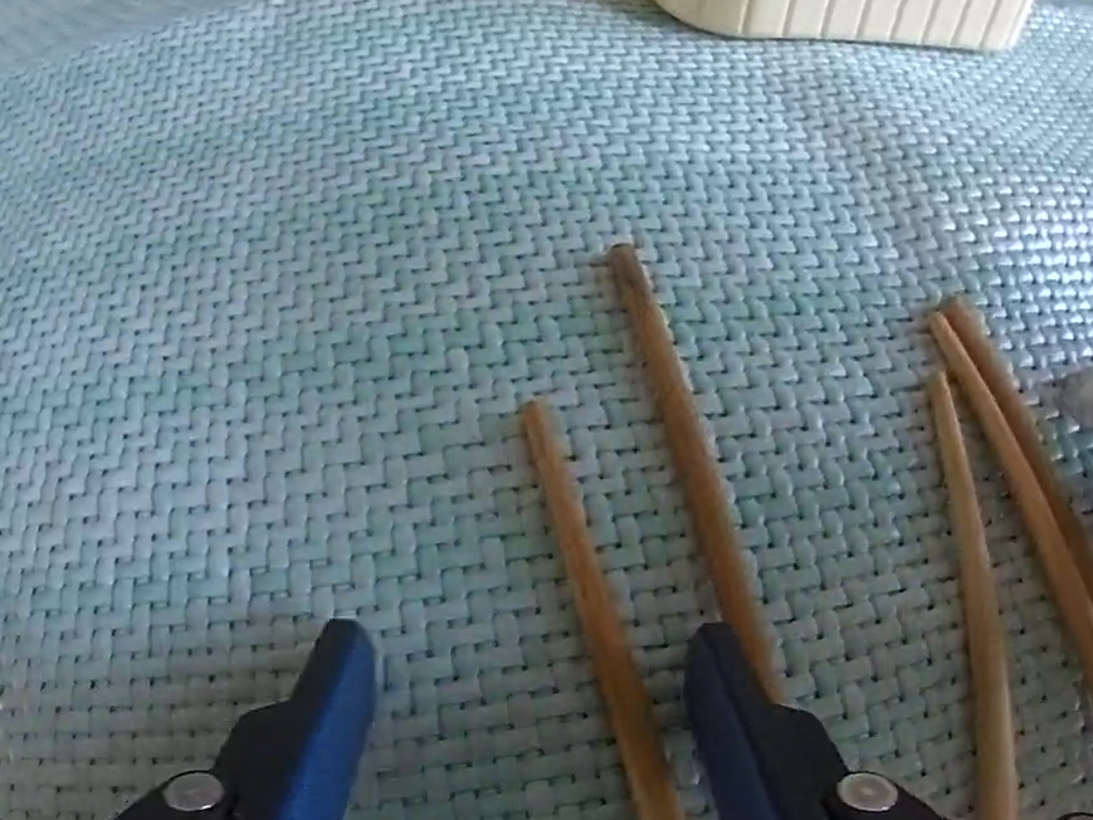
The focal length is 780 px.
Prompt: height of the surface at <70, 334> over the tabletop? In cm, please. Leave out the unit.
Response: 0.0

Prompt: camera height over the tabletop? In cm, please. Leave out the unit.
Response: 12.6

